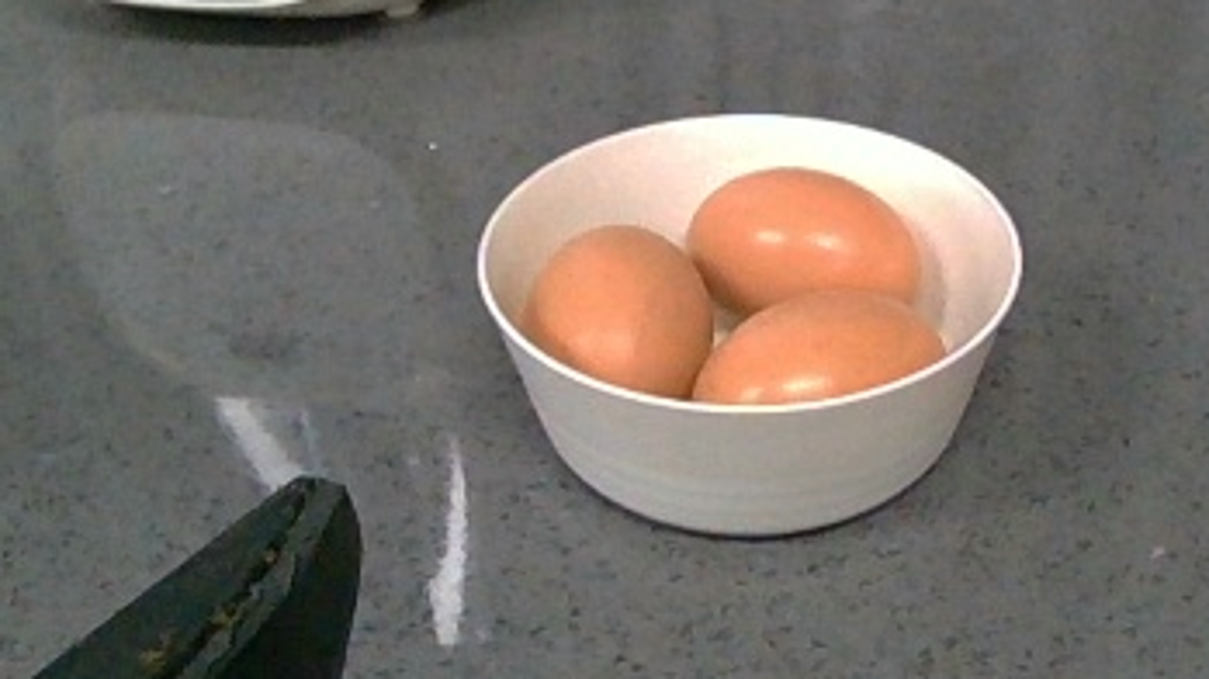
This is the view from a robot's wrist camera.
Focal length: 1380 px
(1) Would the bowl go between two walls 300mm apart? (yes/no)
Solution: Yes
(2) Checking: how far is the bowl at pixel column 725, row 469 from the egg at pixel column 618, row 310 in millimetres?
Solution: 45mm
(3) Give me the range from the camera to the bowl. In millimetres, please.
Solution: 268mm
